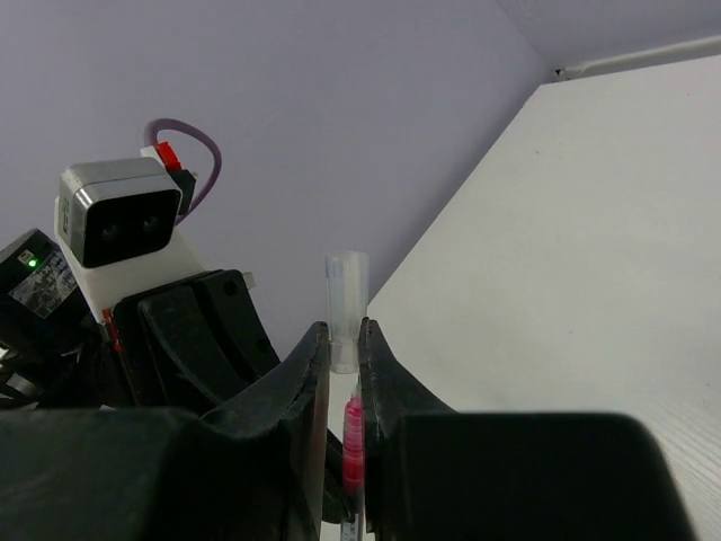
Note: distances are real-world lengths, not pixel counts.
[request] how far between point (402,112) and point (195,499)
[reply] 73.0 cm.
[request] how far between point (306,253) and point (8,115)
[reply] 43.9 cm.
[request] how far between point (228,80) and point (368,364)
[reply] 64.0 cm.
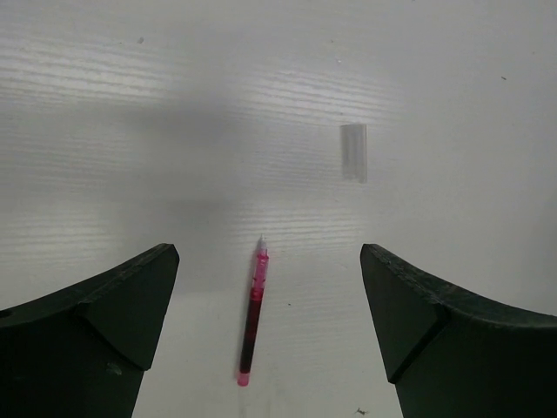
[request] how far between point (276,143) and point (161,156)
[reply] 7.4 cm.
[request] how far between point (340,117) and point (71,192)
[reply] 17.7 cm.
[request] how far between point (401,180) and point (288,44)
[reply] 13.1 cm.
